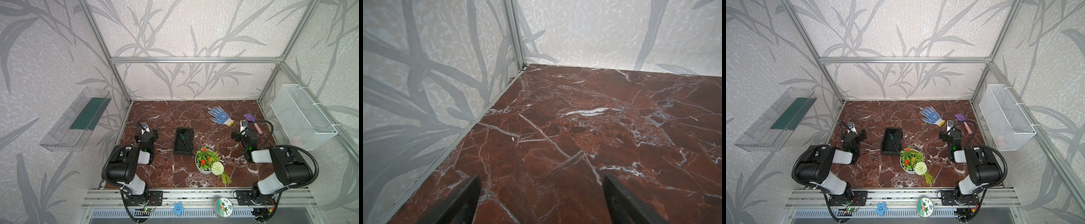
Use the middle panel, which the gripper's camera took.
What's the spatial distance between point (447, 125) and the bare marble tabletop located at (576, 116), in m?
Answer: It's about 0.289 meters.
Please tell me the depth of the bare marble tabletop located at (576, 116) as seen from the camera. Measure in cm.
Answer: 25.3 centimeters.
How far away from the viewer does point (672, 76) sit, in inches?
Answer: Approximately 12.2 inches.
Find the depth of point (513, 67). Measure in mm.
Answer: Approximately 475 millimeters.
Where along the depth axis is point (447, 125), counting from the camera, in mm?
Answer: That's 287 millimeters.
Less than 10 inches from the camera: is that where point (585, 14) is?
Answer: No.
